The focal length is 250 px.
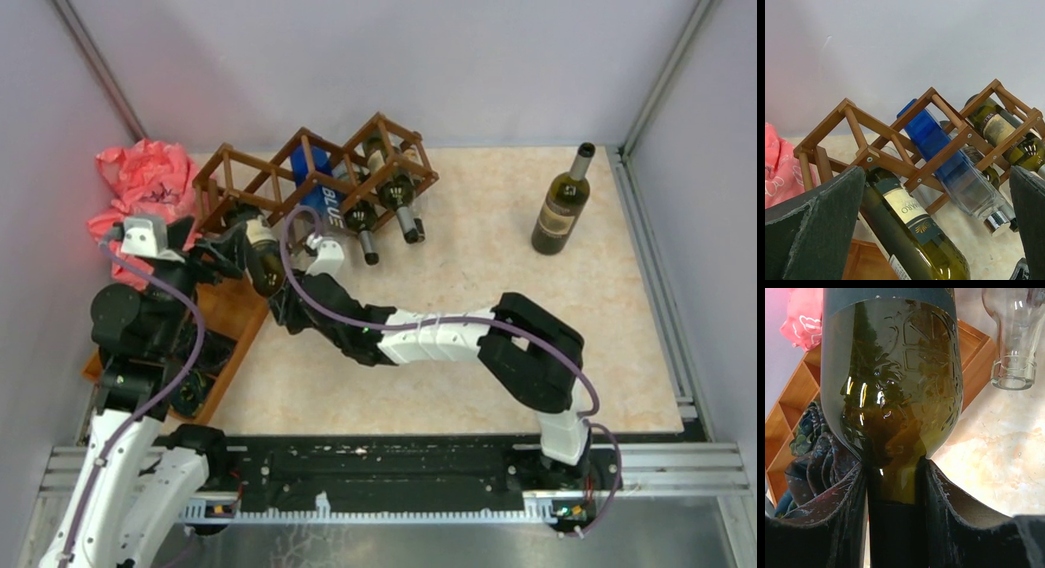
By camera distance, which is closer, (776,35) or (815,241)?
(815,241)

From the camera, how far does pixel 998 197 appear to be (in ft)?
1.180

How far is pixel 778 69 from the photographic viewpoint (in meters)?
0.600

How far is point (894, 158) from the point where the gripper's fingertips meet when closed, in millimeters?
213

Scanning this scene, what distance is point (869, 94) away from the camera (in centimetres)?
67.2

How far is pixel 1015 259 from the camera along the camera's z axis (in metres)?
0.456

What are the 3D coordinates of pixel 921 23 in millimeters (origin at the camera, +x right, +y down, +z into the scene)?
(39, -267, 576)

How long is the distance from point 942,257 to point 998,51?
1.825 ft

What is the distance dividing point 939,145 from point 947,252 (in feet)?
0.625

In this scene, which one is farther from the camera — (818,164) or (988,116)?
(988,116)

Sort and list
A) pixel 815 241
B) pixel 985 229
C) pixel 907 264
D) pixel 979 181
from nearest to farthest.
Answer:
pixel 815 241 → pixel 907 264 → pixel 979 181 → pixel 985 229

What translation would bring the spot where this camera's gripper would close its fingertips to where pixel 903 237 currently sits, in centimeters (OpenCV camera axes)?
(-2.0, 9.4, 14.6)

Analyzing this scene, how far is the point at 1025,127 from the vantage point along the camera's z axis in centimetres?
42.3

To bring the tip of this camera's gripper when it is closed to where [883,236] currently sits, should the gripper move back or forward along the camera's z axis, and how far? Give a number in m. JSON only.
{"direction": "forward", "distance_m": 0.162}

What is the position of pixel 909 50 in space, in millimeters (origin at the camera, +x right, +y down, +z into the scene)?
(14, -217, 612)

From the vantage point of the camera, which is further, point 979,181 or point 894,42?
point 894,42

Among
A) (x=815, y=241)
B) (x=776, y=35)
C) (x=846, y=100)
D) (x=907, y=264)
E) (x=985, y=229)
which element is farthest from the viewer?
(x=776, y=35)

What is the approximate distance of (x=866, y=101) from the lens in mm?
683

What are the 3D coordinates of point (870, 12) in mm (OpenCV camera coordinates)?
(-71, -273, 549)

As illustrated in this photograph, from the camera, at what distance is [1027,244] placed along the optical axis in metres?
0.114

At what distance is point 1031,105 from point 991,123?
0.364 metres

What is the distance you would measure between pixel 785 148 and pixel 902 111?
0.806 ft

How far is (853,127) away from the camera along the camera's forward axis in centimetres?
35.8

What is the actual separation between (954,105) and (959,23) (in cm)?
22.7

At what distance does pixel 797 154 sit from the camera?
0.417 metres

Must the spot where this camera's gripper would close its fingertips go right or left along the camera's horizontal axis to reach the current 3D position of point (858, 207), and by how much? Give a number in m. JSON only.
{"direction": "left", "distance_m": 0.044}

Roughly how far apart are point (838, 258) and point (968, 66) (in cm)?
63.1
